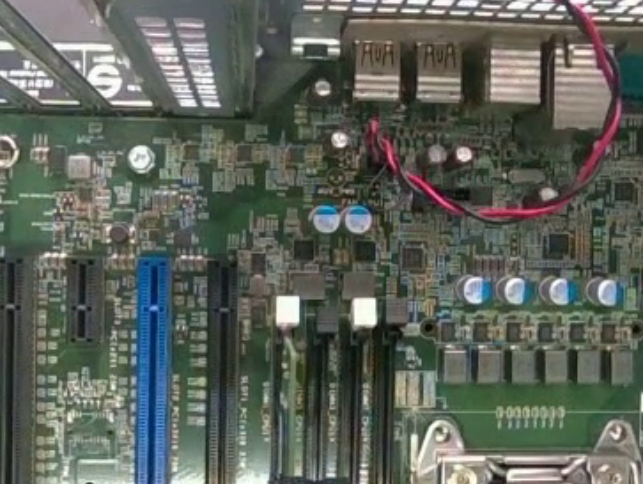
1. The spot at (218, 73) and the green motherboard located at (247, 199): how much farther off is the second one (cm)?
About 5.7 cm.
2. How far is the spot at (236, 401) from where the picture was taken (cm)?
About 21.3 cm.
3. Compute the depth of the spot at (436, 359) in camera coordinates. Measure in cm.
About 22.1 cm.
4. Looking at this photo, what's the depth of the spot at (185, 440) (cm)?
About 21.3 cm.
5. Which one is closer up, the spot at (488, 25) or the spot at (330, 472)?
The spot at (488, 25).
6. Range to the spot at (342, 291) (cm)?
About 21.3 cm.
7. Kindly provide the distance between the green motherboard located at (247, 199) and the spot at (236, 401). Measure in cm.
About 6.2 cm.
